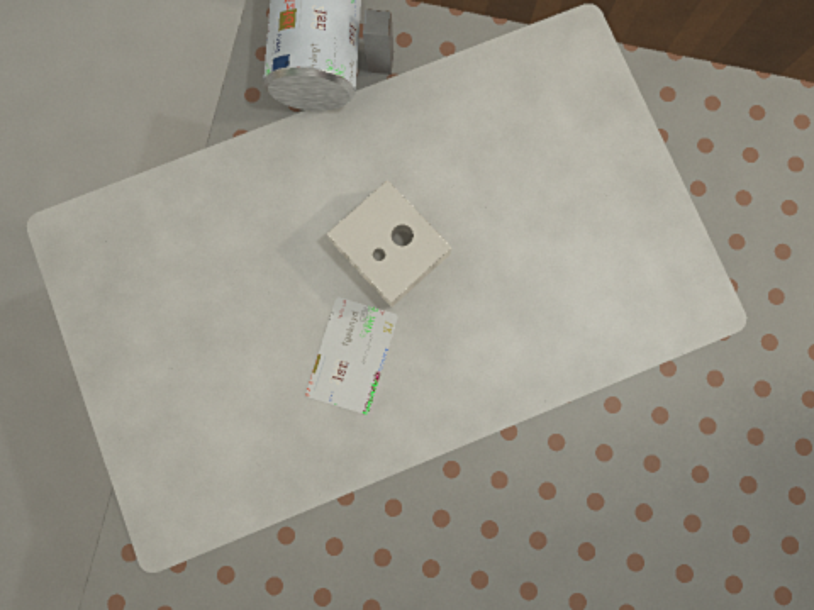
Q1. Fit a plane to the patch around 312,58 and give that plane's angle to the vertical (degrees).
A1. Approx. 79°.

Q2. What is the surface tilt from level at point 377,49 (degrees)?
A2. Approx. 90°.

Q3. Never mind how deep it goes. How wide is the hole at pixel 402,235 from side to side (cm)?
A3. Approx. 2 cm.

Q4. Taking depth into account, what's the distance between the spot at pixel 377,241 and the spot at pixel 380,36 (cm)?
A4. Approx. 16 cm.

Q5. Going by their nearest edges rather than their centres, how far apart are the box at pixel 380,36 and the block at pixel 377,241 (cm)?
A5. Approx. 10 cm.

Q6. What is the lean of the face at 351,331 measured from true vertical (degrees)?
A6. Approx. 90°.

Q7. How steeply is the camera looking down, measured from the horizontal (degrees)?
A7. Approx. 82°.

